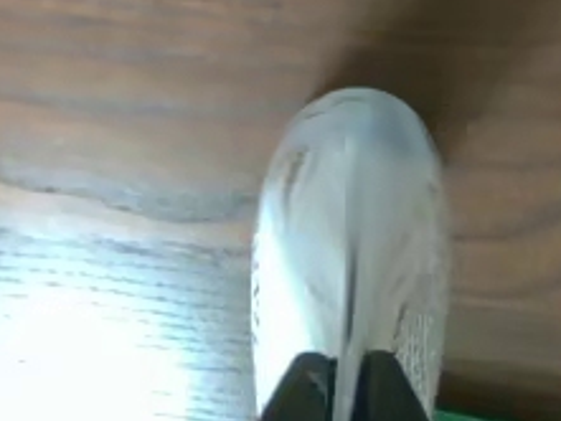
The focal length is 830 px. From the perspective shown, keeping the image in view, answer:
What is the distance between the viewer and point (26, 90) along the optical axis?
0.282 m

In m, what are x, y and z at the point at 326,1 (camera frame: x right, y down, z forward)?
(0.015, -0.069, 0.265)

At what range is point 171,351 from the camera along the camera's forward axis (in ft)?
0.983

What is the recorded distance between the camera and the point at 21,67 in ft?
0.921

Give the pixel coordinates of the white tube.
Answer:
[351, 237]

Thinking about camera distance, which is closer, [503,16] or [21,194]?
[503,16]

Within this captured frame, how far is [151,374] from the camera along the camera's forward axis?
30.3 cm

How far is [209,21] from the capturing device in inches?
10.66

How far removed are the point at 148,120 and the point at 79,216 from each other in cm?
4.2

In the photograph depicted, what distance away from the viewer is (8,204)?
0.960 ft

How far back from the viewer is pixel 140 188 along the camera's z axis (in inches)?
11.29

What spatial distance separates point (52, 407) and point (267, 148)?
0.123 m

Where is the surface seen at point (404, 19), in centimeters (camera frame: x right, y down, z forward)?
(4.1, -6.3, 26.4)

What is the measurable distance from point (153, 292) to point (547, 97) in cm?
15.0

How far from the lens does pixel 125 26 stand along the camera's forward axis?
0.898 feet

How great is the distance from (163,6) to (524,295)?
0.156 metres
